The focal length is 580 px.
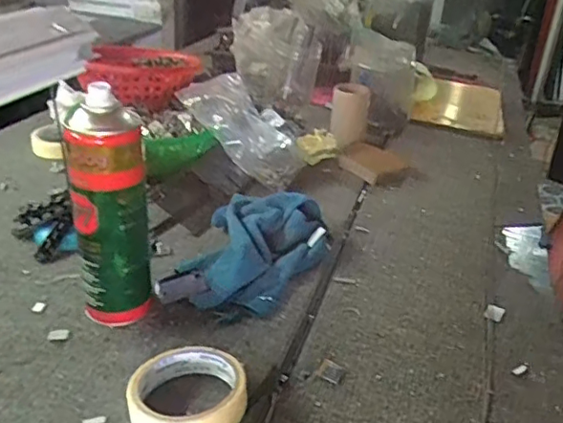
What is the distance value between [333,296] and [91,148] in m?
0.295

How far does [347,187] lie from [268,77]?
307mm

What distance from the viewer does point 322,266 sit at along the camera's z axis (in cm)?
65.2

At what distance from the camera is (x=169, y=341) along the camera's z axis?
0.546 meters

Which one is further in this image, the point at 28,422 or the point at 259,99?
the point at 259,99

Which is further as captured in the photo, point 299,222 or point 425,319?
point 299,222

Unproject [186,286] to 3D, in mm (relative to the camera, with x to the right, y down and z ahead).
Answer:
(-93, 74, 570)

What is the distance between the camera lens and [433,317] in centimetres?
61.5

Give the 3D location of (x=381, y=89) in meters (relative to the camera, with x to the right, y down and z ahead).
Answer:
(0.185, -0.225, 1.058)

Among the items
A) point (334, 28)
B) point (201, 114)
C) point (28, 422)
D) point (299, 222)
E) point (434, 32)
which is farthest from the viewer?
point (434, 32)

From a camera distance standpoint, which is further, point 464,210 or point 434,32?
point 434,32

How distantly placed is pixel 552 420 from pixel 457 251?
0.267 meters

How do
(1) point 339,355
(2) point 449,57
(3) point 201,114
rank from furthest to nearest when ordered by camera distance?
(2) point 449,57
(3) point 201,114
(1) point 339,355

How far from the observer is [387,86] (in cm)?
104.4

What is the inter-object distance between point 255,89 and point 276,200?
434 millimetres

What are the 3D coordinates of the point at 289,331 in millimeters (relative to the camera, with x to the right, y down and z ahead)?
(8, 118, 570)

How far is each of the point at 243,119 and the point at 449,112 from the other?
0.500 m

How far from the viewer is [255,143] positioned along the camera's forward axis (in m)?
0.786

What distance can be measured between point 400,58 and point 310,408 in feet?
2.143

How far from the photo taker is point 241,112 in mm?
813

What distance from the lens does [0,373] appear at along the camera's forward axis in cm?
49.4

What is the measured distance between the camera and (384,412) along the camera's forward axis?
1.618 feet

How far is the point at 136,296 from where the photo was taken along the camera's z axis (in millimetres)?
548
